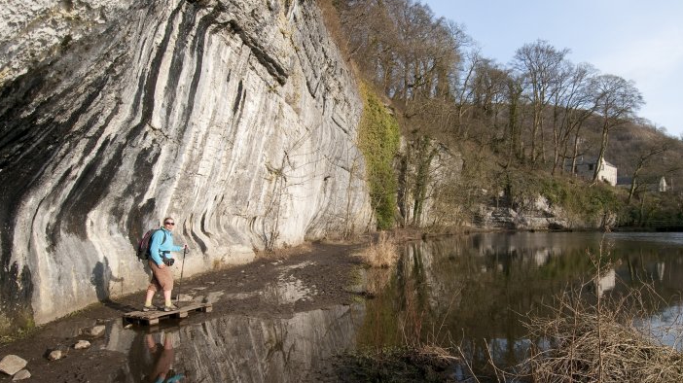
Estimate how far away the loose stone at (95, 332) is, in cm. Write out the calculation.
Edge pixels: (82, 334), (105, 329)
Physical span ≈ 30.3 cm
Apparent span = √((105 − 82)² + (334 − 329)²) = 24 px
Focal length ≈ 460 px
Depth = focal length × physical span ÷ apparent span = 460 × 30.3 ÷ 24 = 580.8 cm
